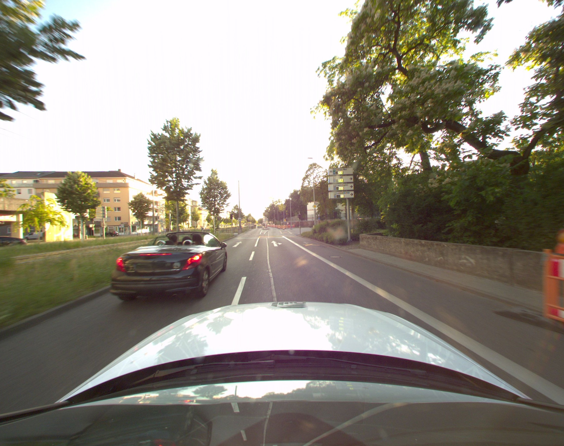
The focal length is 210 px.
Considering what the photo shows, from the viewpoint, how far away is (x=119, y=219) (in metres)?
61.5

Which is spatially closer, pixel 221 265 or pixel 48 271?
pixel 221 265

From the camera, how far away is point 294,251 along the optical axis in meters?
12.2

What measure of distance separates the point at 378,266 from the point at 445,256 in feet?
6.34

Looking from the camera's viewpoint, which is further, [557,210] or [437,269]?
[437,269]

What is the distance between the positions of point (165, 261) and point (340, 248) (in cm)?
1034

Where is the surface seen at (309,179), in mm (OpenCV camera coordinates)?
(2989, -5343, 26863)

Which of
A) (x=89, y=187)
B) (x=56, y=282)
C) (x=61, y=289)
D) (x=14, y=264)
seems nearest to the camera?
(x=61, y=289)

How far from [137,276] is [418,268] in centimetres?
733

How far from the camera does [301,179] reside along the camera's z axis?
27.2 meters

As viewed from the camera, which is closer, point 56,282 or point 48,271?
point 56,282

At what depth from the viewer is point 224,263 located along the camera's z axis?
7.13 metres

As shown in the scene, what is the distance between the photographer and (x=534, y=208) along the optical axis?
528 cm

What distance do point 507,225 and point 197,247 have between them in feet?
27.8

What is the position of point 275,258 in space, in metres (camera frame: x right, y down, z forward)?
(-0.46, 1.65, 9.53)

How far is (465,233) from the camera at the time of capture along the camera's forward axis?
7503 millimetres

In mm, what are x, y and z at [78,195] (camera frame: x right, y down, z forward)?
(-20110, -2554, 20475)

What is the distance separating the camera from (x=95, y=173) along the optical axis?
65.3 metres

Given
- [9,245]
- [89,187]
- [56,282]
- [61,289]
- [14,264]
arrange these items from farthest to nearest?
[89,187]
[9,245]
[14,264]
[56,282]
[61,289]

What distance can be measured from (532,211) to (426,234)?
331cm

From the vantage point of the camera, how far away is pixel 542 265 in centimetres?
315

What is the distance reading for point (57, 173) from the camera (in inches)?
2546

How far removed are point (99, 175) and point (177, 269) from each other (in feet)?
268
